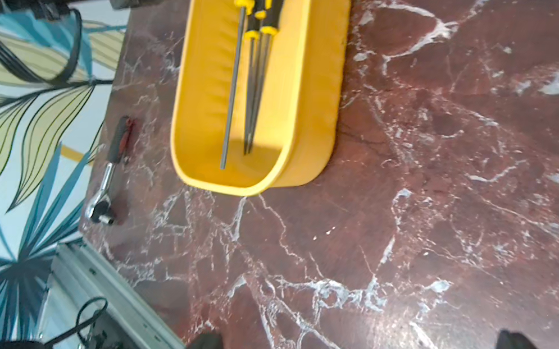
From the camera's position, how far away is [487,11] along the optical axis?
0.754 feet

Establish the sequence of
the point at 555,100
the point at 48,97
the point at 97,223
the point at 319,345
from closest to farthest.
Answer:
the point at 555,100 → the point at 319,345 → the point at 97,223 → the point at 48,97

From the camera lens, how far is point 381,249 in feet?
0.924

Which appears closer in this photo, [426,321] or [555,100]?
[555,100]

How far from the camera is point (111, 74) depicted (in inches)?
29.15

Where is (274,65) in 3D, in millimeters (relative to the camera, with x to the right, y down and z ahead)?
(-2, -104, 385)

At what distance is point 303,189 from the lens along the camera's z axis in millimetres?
346

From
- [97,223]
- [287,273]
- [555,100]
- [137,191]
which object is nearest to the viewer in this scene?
[555,100]

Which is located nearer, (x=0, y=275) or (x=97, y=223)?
(x=97, y=223)

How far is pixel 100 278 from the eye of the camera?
62.9 centimetres

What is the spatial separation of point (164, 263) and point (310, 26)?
343 mm

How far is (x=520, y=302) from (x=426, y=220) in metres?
0.074

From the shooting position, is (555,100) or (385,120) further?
(385,120)

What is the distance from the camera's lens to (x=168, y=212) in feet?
1.681

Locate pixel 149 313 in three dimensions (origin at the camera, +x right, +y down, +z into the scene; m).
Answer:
(-0.147, 0.153, 0.518)

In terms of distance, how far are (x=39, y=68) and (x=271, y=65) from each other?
1.533ft

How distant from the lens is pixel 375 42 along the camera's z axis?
29.9 centimetres

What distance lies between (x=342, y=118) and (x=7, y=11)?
219 millimetres

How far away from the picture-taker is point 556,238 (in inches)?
7.67

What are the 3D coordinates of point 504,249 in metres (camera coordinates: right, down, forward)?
(0.139, 0.044, 0.216)

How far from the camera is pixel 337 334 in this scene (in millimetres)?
307

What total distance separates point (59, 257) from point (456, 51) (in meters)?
0.733

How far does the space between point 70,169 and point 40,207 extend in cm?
7.0
